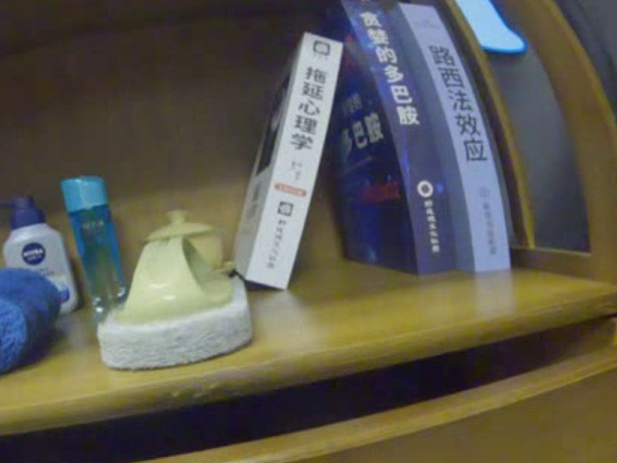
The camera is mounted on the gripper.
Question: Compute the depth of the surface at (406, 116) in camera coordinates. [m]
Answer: roughly 0.373 metres

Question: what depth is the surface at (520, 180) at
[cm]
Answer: roughly 35.3 centimetres

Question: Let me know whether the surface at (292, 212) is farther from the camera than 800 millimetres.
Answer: nope

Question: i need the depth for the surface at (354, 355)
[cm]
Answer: roughly 19.9 centimetres

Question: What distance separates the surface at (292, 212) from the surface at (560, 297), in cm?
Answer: roughly 20.6 centimetres

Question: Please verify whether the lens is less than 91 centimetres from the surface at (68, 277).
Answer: yep

